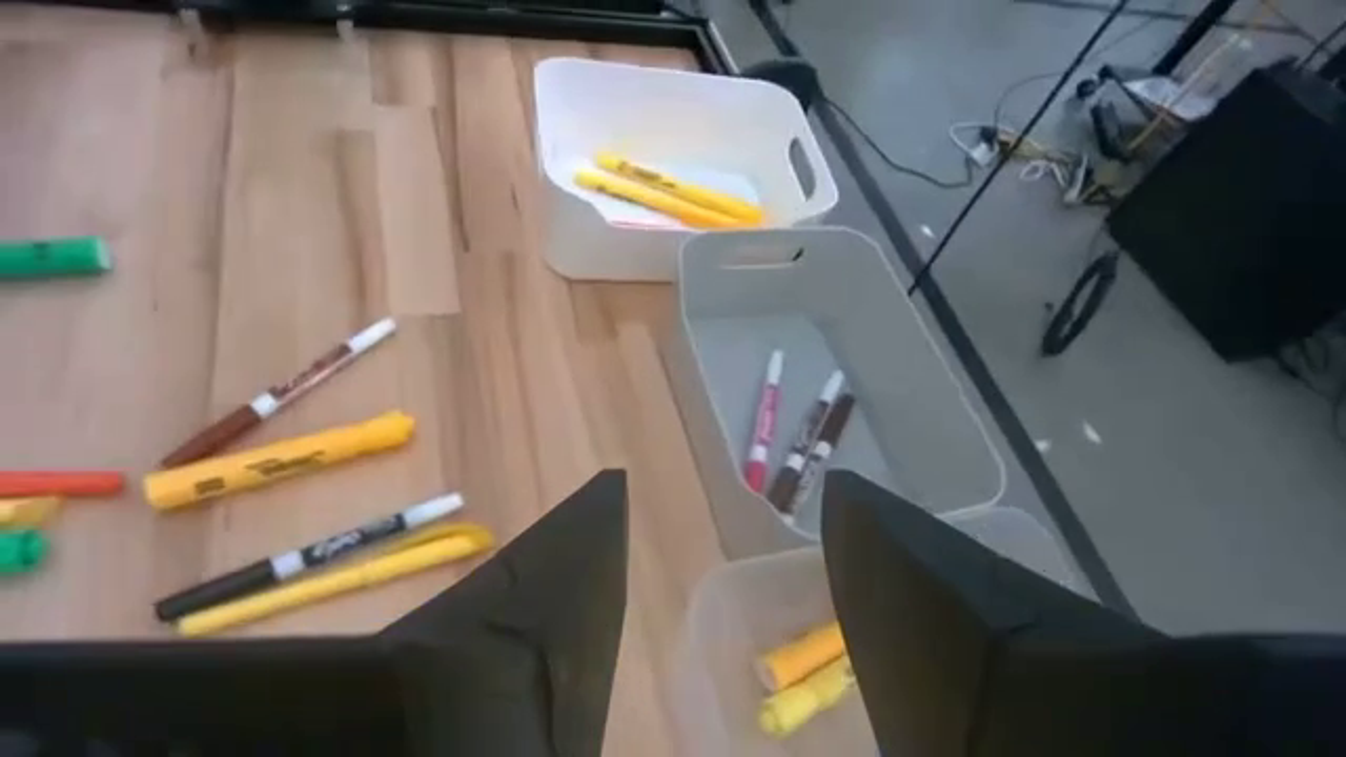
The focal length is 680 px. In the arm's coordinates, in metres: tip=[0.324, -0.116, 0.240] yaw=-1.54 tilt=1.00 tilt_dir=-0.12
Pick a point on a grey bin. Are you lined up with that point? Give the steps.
Grey bin: pixel (796, 291)
Spot straight below the gripper: (561, 739)
Gap right in the picture: about 0.134 m
Gap up in the picture: about 0.278 m
Picture right, in the arm's axes = (cos(yaw), sin(yaw)) = (cos(-1.54), sin(-1.54)) = (0.031, -1.000)
Picture up, in the arm's axes = (-sin(yaw), cos(yaw)) = (1.000, 0.031)
Move = gap right * picture right + gap up * picture up = 0.134 * (0.031, -1.000) + 0.278 * (1.000, 0.031) = (0.282, -0.125) m
Target = tip + move = (0.324, -0.116) + (0.282, -0.125) = (0.606, -0.241) m
Distance to move = sqrt(0.282^2 + (-0.125)^2) = 0.308 m
Lined up (within 0.02 m)? 0.308 >= 0.02, so no
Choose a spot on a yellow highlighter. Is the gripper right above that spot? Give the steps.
Yellow highlighter: pixel (240, 472)
Spot straight below the gripper: (561, 739)
Gap right in the picture: about -0.167 m
Gap up in the picture: about 0.107 m
Picture right, in the arm's axes = (cos(yaw), sin(yaw)) = (cos(-1.54), sin(-1.54)) = (0.031, -1.000)
Picture up, in the arm's axes = (-sin(yaw), cos(yaw)) = (1.000, 0.031)
Move = gap right * picture right + gap up * picture up = -0.167 * (0.031, -1.000) + 0.107 * (1.000, 0.031) = (0.102, 0.170) m
Target = tip + move = (0.324, -0.116) + (0.102, 0.170) = (0.426, 0.054) m
Distance to move = sqrt(0.102^2 + 0.170^2) = 0.198 m
Lined up (within 0.02 m)? 0.198 >= 0.02, so no
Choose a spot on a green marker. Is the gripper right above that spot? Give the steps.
Green marker: pixel (45, 259)
Spot straight below the gripper: (561, 739)
Gap right in the picture: about -0.301 m
Gap up in the picture: about 0.219 m
Picture right, in the arm's axes = (cos(yaw), sin(yaw)) = (cos(-1.54), sin(-1.54)) = (0.031, -1.000)
Picture up, in the arm's axes = (-sin(yaw), cos(yaw)) = (1.000, 0.031)
Move = gap right * picture right + gap up * picture up = -0.301 * (0.031, -1.000) + 0.219 * (1.000, 0.031) = (0.210, 0.308) m
Target = tip + move = (0.324, -0.116) + (0.210, 0.308) = (0.534, 0.192) m
Distance to move = sqrt(0.210^2 + 0.308^2) = 0.373 m
Lined up (within 0.02 m)? 0.373 >= 0.02, so no
